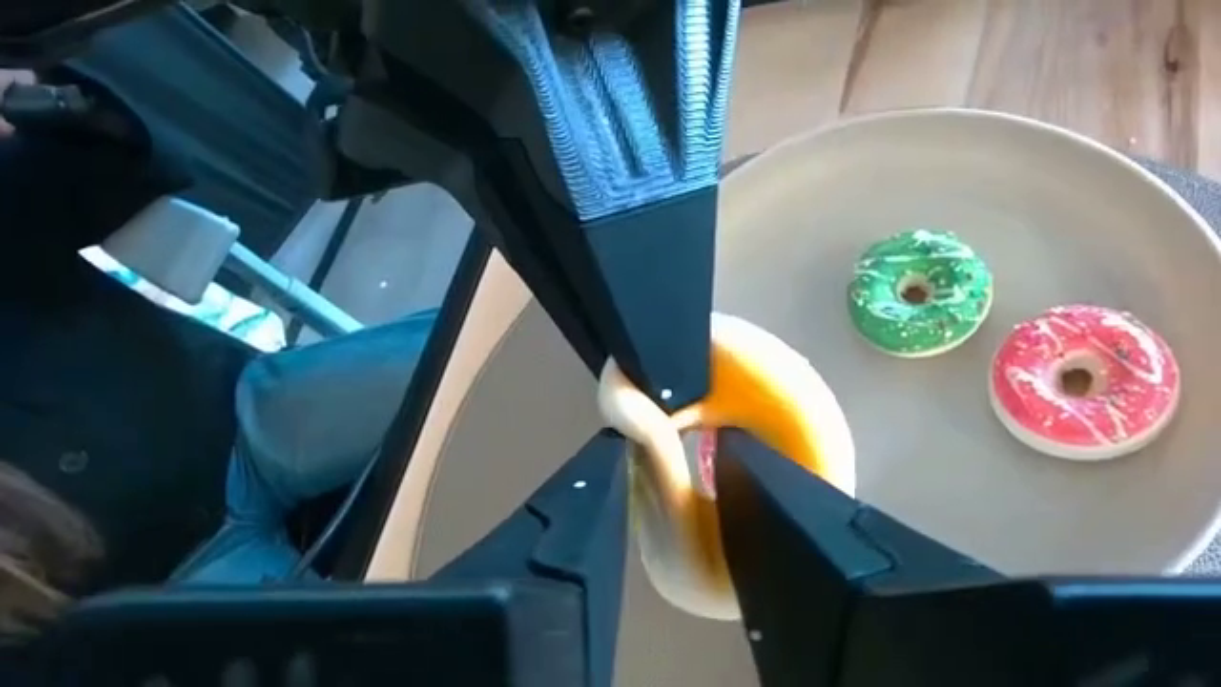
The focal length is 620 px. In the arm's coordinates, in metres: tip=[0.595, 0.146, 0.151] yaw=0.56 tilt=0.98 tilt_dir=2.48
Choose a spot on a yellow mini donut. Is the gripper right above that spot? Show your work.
Yellow mini donut: at (786, 405)
Where the gripper would land: (677, 453)
Error right in the image ~ 0.020 m
Error up in the image ~ 0.007 m
Image right, in the arm's axes = (cos(yaw), sin(yaw)) = (cos(0.56), sin(0.56)) = (0.847, 0.531)
Image up, in the arm's axes = (-sin(yaw), cos(yaw)) = (-0.531, 0.847)
Move = error right * image right + error up * image up = 0.020 * (0.847, 0.531) + 0.007 * (-0.531, 0.847) = (0.013, 0.017) m
Target = tip + move = (0.595, 0.146) + (0.013, 0.017) = (0.608, 0.163) m
Distance to move = sqrt(0.013**2 + 0.017**2) = 0.021 m
Lined up (within 0.02 m)? 0.021 >= 0.02, so no
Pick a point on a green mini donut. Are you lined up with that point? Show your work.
Green mini donut: at (920, 291)
Where the gripper would land: (677, 453)
Error right in the image ~ 0.054 m
Error up in the image ~ 0.097 m
Image right, in the arm's axes = (cos(yaw), sin(yaw)) = (cos(0.56), sin(0.56)) = (0.847, 0.531)
Image up, in the arm's axes = (-sin(yaw), cos(yaw)) = (-0.531, 0.847)
Move = error right * image right + error up * image up = 0.054 * (0.847, 0.531) + 0.097 * (-0.531, 0.847) = (-0.006, 0.111) m
Target = tip + move = (0.595, 0.146) + (-0.006, 0.111) = (0.589, 0.257) m
Distance to move = sqrt((-0.006)**2 + 0.111**2) = 0.111 m
Lined up (within 0.02 m)? 0.111 >= 0.02, so no
